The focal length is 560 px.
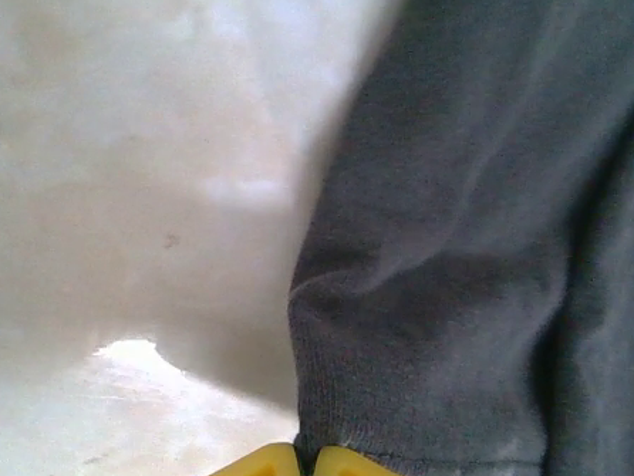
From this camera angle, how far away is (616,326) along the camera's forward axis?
191mm

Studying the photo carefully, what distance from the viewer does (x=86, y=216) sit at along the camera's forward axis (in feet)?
0.34

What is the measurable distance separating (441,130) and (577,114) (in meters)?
0.05

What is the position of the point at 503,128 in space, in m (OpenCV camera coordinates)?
(0.048, -0.028, 0.146)

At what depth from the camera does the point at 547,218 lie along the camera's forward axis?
16.7 centimetres

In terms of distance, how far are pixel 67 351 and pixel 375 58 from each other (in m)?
0.09

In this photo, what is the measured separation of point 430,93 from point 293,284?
0.05 meters

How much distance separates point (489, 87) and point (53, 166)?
9.9cm

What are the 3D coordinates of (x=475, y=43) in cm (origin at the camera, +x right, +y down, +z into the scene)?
(3.6, -4.4, 13.2)

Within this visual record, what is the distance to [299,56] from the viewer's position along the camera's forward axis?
11.6 cm

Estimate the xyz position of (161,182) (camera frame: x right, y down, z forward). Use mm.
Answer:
(-30, -11, 109)

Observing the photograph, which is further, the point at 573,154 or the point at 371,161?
the point at 573,154

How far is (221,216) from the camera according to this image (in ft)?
0.38

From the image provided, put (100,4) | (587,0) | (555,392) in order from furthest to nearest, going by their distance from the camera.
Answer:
(555,392) > (587,0) > (100,4)

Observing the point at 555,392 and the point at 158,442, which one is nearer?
the point at 158,442

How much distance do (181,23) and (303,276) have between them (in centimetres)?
5.9

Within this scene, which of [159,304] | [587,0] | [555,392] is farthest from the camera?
[555,392]

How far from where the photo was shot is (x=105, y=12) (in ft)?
0.32

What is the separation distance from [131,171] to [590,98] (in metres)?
0.13

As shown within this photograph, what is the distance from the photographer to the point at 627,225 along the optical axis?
17.6cm

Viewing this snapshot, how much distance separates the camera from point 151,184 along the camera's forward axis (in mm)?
108

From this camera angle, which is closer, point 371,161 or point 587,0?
point 371,161

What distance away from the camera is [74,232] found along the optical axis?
10.3 centimetres
